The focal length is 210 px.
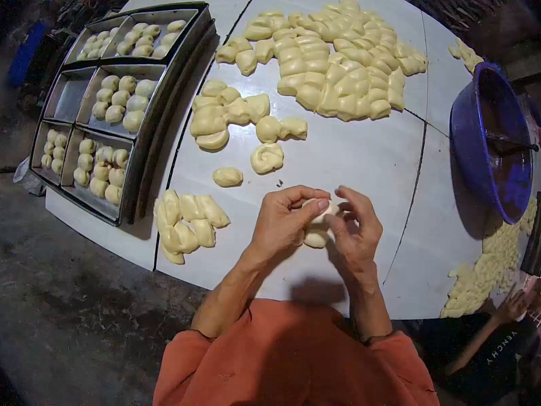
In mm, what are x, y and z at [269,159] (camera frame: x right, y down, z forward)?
(-1, -75, 358)

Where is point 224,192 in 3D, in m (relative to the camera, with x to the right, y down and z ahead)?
(-0.083, -0.019, 0.371)

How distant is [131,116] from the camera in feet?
0.926

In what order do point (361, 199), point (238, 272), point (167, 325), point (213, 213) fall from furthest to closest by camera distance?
1. point (167, 325)
2. point (213, 213)
3. point (238, 272)
4. point (361, 199)

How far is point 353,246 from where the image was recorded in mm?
271

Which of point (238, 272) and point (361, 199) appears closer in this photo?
point (361, 199)

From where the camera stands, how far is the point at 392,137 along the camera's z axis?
0.373m

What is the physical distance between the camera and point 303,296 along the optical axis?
38.6cm

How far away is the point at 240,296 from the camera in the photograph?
0.302m

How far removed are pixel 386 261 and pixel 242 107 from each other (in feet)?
1.407

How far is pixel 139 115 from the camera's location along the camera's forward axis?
28.6 centimetres

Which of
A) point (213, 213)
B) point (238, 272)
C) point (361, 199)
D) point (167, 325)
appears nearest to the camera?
point (361, 199)

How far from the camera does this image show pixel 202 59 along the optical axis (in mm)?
347

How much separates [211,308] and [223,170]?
23.4 centimetres

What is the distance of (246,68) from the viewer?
340 millimetres

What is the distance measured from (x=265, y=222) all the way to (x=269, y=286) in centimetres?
17.6

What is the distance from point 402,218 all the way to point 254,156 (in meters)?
0.334

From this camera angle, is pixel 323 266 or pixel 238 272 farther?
pixel 323 266

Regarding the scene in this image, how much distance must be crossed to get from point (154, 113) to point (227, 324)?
0.372 m

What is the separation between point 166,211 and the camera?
1.173 ft

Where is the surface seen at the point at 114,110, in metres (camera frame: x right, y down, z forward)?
(-0.306, -0.180, 0.289)

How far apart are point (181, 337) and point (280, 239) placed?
0.764 feet
